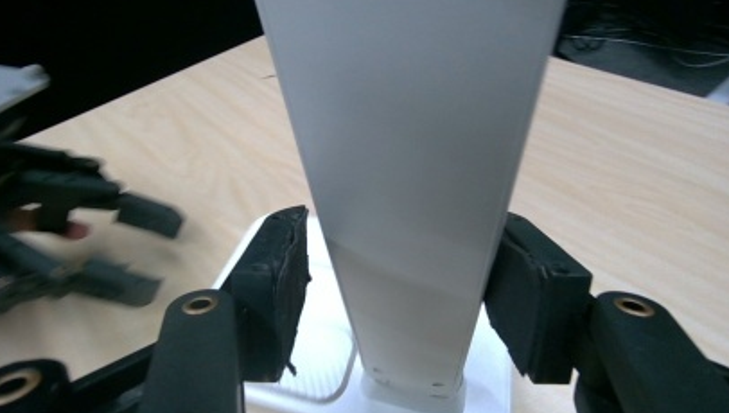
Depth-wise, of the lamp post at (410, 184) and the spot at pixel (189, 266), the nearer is the lamp post at (410, 184).
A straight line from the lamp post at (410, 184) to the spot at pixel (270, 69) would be 44.3 cm long.
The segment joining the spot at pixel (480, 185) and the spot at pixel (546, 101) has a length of 35.0 cm.
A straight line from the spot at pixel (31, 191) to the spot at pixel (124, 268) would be 7.3 cm long.
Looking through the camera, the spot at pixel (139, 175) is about 34.0 cm away.
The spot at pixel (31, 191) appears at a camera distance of 21.8 cm.
